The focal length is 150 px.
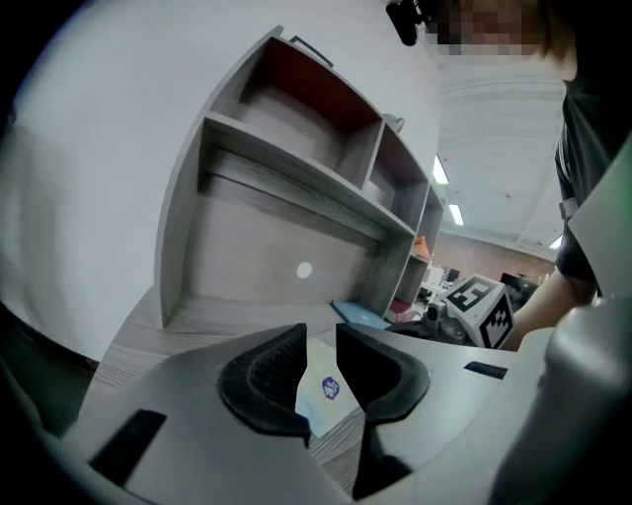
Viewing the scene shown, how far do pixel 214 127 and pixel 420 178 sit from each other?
1.978ft

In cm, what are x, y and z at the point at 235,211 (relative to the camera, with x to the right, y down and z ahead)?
(-18.7, -8.8, 29.5)

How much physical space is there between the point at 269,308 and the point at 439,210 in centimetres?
83.9

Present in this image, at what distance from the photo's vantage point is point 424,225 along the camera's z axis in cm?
67.3

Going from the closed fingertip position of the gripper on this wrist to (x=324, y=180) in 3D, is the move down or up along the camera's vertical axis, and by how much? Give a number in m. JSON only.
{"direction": "up", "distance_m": 0.194}

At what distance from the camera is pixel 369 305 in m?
0.562

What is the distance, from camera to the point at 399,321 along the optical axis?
0.506 m

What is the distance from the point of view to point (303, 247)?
1.340 feet

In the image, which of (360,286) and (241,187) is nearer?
(241,187)

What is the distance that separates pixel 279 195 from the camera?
1.086ft

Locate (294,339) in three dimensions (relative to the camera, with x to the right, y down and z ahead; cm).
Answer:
(-1.7, 5.7, 8.7)

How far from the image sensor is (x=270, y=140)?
183 millimetres

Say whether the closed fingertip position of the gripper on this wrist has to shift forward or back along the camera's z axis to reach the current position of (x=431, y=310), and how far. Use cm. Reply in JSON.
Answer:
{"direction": "forward", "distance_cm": 5.2}

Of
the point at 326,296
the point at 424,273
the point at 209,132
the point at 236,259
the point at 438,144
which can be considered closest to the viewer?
the point at 209,132

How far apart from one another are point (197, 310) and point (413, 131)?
1042 millimetres

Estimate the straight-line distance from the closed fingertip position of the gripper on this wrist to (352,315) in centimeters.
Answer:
40.2

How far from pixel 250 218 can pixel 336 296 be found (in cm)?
38.5

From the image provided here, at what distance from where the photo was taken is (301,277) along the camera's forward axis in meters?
0.430

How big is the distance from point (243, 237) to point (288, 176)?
17.4 cm

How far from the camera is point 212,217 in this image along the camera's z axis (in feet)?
0.896

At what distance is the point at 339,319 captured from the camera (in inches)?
17.20

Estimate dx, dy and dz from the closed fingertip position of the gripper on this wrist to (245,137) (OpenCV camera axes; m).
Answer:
(-0.121, -0.225, 0.067)

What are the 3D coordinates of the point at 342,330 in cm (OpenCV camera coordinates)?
(1.4, 5.5, 9.6)

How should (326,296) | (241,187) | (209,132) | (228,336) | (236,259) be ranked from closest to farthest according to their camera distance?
(209,132) < (228,336) < (241,187) < (236,259) < (326,296)

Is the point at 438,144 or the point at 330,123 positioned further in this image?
the point at 438,144

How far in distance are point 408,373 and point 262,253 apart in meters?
0.360

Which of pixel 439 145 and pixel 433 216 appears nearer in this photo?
pixel 433 216
